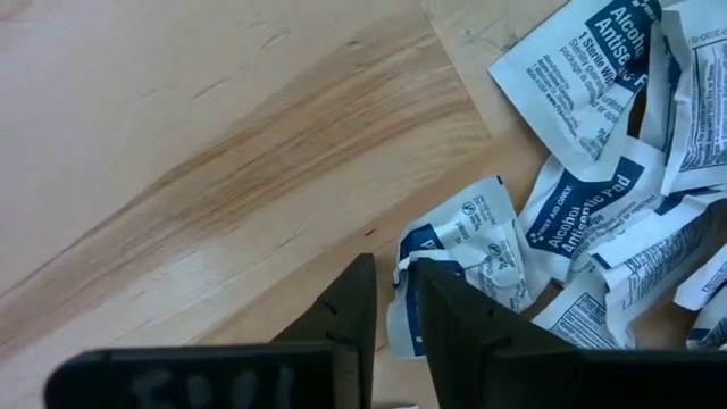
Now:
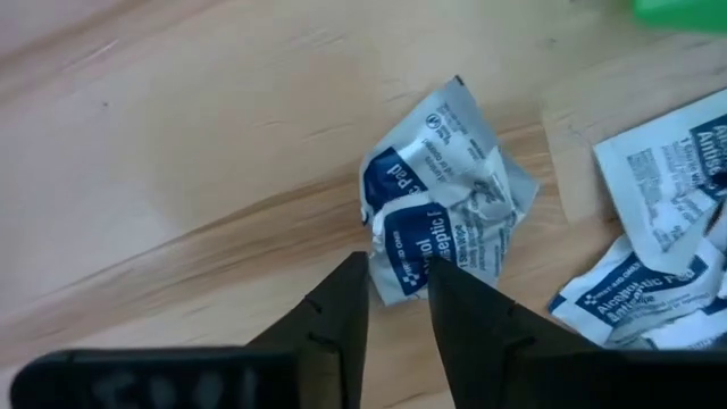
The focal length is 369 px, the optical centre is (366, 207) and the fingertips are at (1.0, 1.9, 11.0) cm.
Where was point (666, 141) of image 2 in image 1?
[562, 42]
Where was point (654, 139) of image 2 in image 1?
[549, 43]
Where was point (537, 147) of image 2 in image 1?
[437, 61]
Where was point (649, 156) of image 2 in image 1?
[548, 63]
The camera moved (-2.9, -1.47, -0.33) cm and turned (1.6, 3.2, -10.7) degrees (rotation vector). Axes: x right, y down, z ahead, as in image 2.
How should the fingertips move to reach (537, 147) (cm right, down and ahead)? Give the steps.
Same point in image 1: (437, 61)
Lens distortion: small
Without the rotation = (437, 61) rotated by (-1.6, -3.2, 10.7) degrees = (440, 88)
Shift in x = 440 - 537 = -97 px
Pixels from centre = 440 - 366 = 74 px
Depth = (focal length × move right - pixels from centre × move ahead) / shift = (369 × (-2.9) - 74 × (-0.33)) / (-97) = (-1070.1 - (-24.42)) / (-97) = -1045.68 / (-97) = 10.8 cm
Right of the camera = (x - centre x) × depth / focal length = (537 - 366) × 10.8 / 369 = 5.0 cm
Down from the camera = (y - centre y) × depth / focal length = (147 - 207) × 10.8 / 369 = -1.8 cm
From the fingertips = (right, down, depth) - fingertips = (5.0, -1.8, 10.8) - (1.0, 1.9, 11.0) = (4.0, -3.7, -0.2) cm
Between the fingers? no
